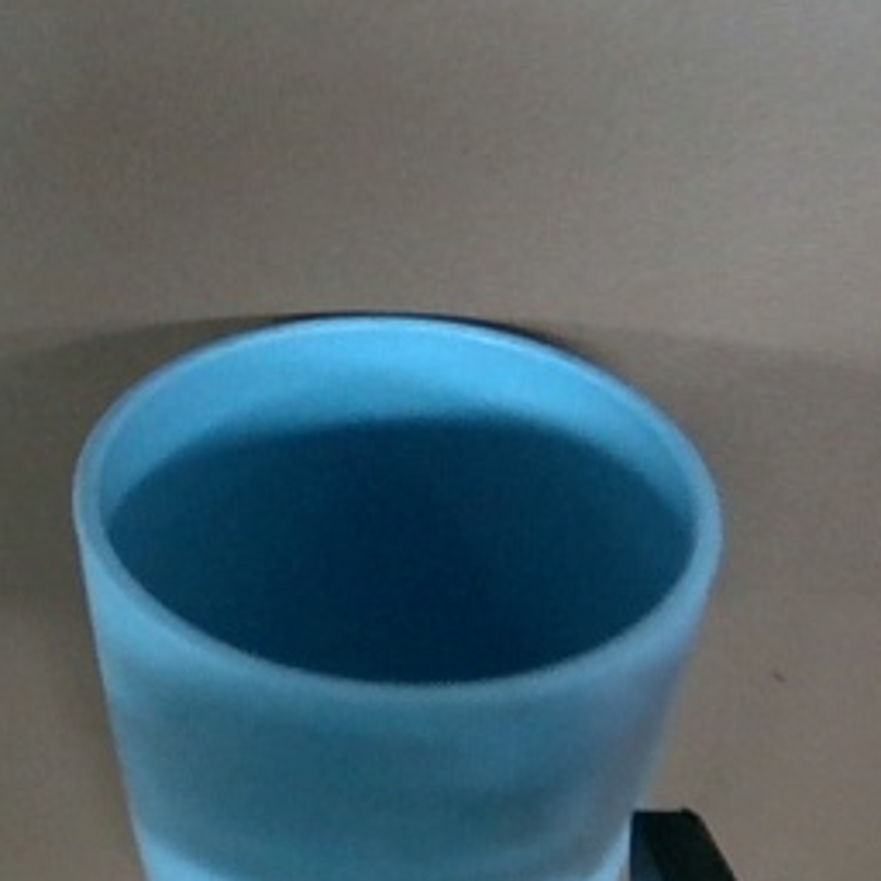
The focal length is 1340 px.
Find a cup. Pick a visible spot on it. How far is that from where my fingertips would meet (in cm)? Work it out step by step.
Where the fingertips would meet: at (240, 837), depth ≈ 16.4 cm
Cup: at (400, 555), depth ≈ 19.8 cm
Forward = object depth - fingertip depth = 19.8 - 16.4 = 3.4 cm
Right of the fingertips ≈ 2.2 cm
Down from the fingertips ≈ -3.0 cm
Distance = √(forward² + right² + down²) = √(3.4² + 2.2² + (-3.0)²) = 5.0 cm
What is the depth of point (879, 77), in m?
0.167
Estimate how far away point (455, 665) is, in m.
0.205
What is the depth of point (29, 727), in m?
0.216
